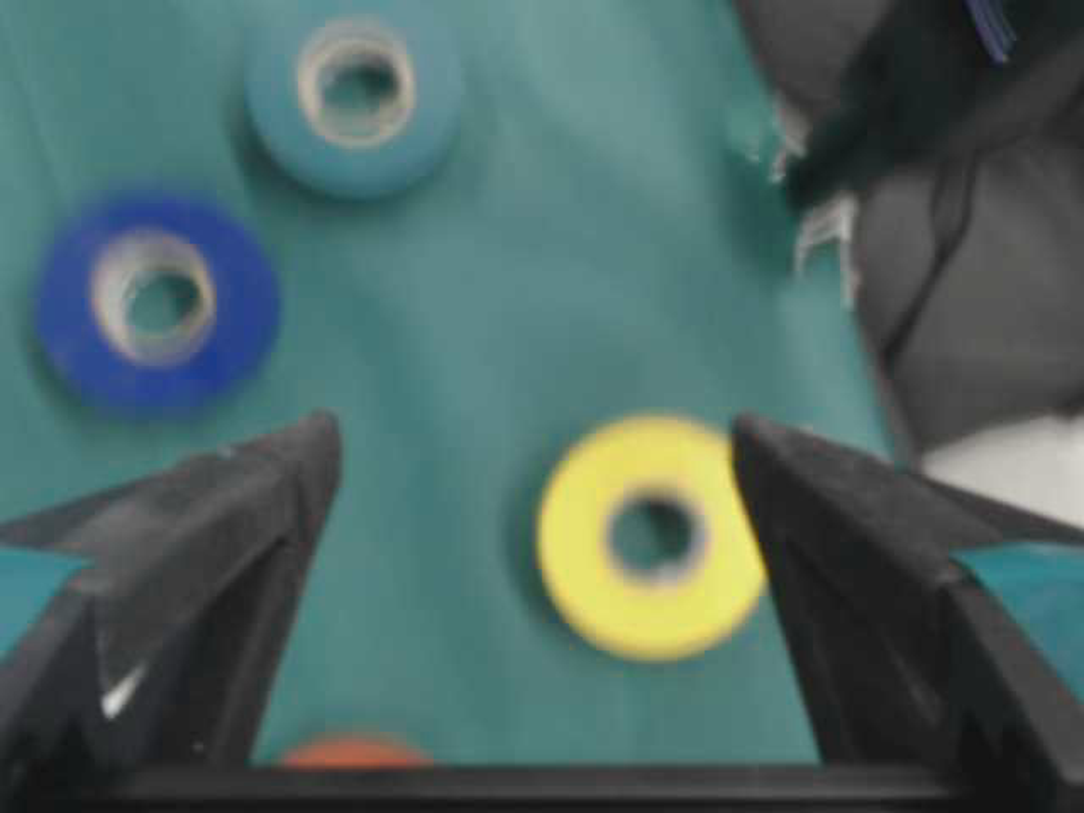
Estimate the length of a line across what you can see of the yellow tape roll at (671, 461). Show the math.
True size ≈ 7.8 cm
Opposite edges: (612, 426), (677, 657)
Size in pixels = sqrt((677 - 612)^2 + (657 - 426)^2) = 240 px
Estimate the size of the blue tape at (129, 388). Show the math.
True size ≈ 7.6 cm
Opposite edges: (56, 368), (252, 238)
Size in pixels = sqrt((252 - 56)^2 + (368 - 238)^2) = 235 px
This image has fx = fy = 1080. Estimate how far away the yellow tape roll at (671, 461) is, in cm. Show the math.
Depth = focal length * true size / size in pixels = 1080 * 7.8 / 240 = 35.1 cm
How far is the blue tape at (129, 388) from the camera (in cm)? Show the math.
Depth = focal length * true size / size in pixels = 1080 * 7.6 / 235 = 34.9 cm
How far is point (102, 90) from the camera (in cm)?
37.3
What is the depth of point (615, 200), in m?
0.378
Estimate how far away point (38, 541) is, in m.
0.104
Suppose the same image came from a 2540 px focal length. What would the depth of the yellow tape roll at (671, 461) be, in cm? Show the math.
Depth = focal length * true size / size in pixels = 2540 * 7.8 / 240 = 82.5 cm
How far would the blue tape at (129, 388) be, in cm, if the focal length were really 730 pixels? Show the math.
Depth = focal length * true size / size in pixels = 730 * 7.6 / 235 = 23.6 cm
